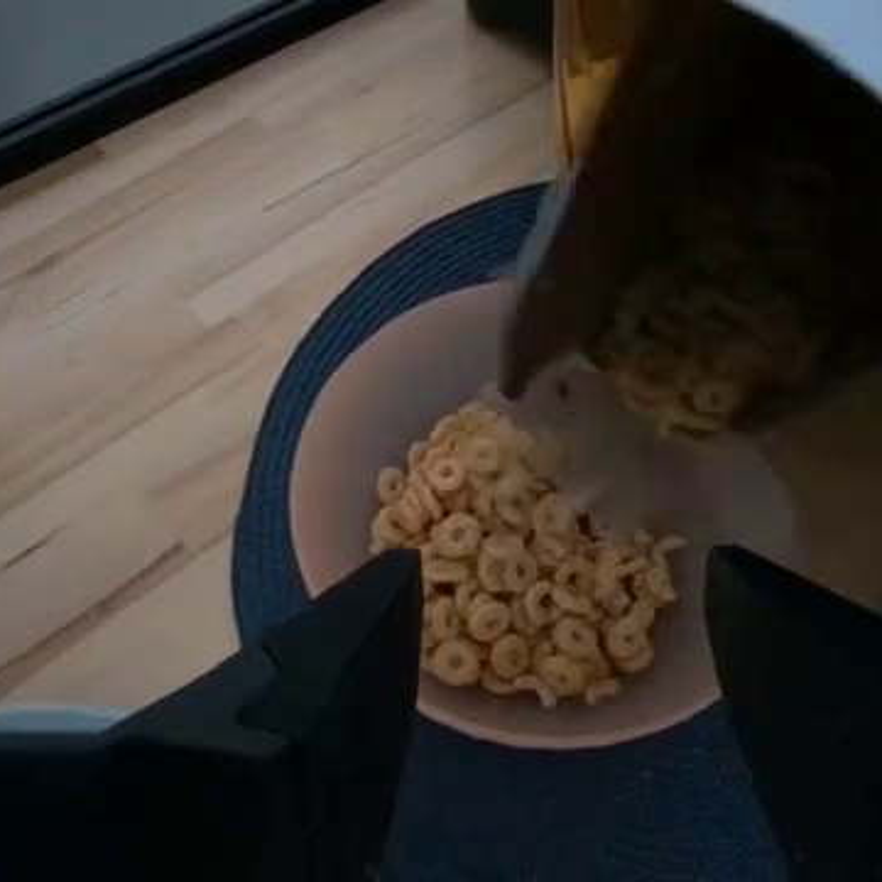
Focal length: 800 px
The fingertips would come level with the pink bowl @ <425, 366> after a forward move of 0.203 m.
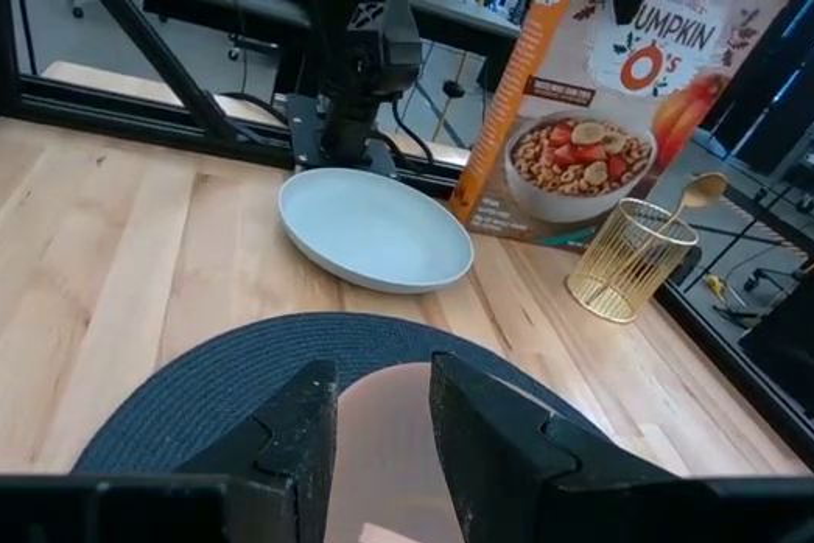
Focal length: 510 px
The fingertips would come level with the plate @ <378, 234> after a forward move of 0.406 m.
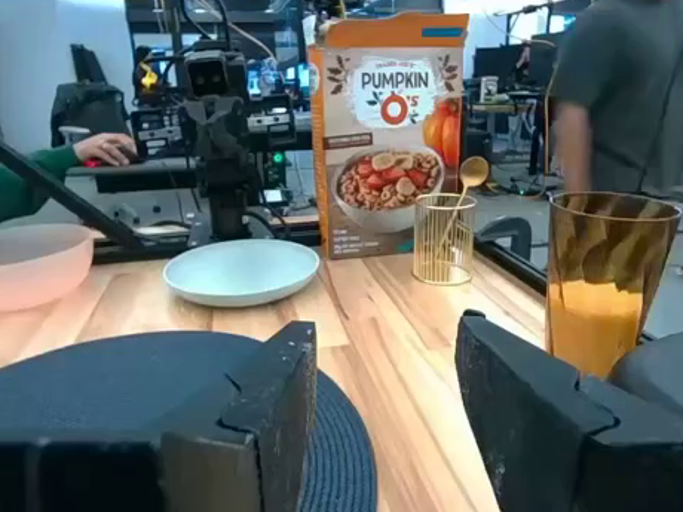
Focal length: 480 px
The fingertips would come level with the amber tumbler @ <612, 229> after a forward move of 0.223 m.
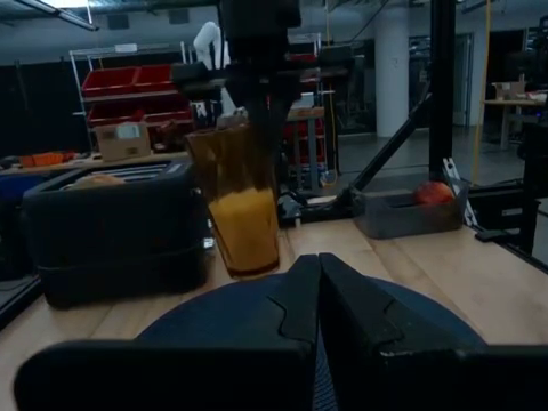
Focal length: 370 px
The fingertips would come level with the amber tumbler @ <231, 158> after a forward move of 0.259 m.
